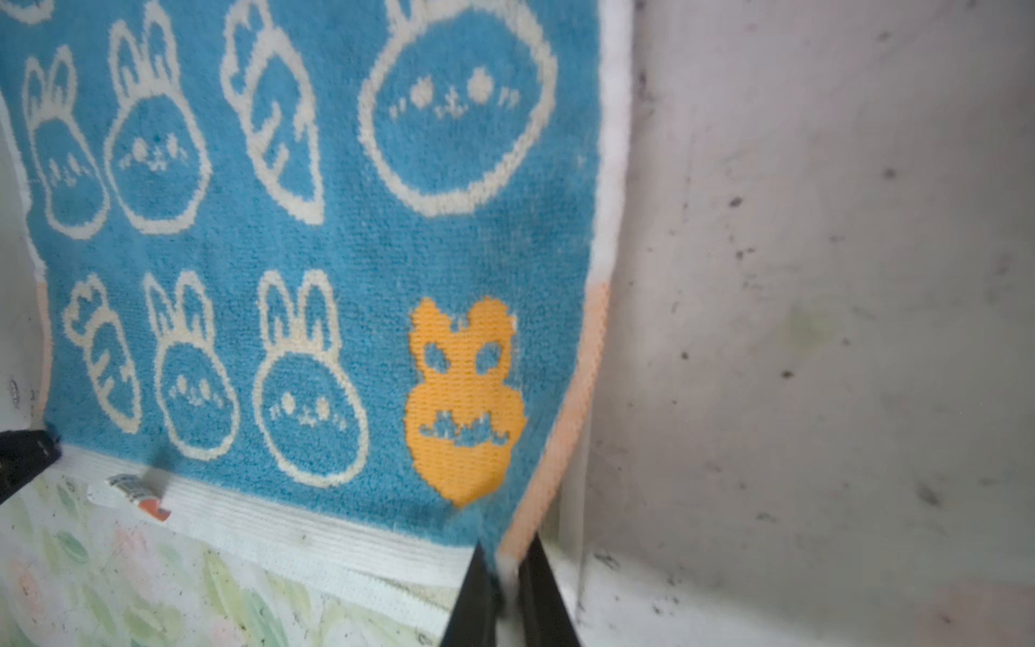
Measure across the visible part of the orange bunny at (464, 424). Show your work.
Real span ≈ 4.9 cm
Edge pixels: (462, 326), (467, 504)
Span in pixels = √((467 − 462)² + (504 − 326)²) = 178 px
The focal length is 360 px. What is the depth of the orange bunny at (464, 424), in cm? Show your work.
Depth = focal length × real span / span in pixels = 360 × 4.9 / 178 = 9.9 cm
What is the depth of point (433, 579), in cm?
11.8
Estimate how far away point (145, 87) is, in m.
0.120
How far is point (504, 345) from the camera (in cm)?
9.4
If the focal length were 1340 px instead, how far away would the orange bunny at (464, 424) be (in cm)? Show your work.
Depth = focal length × real span / span in pixels = 1340 × 4.9 / 178 = 36.9 cm
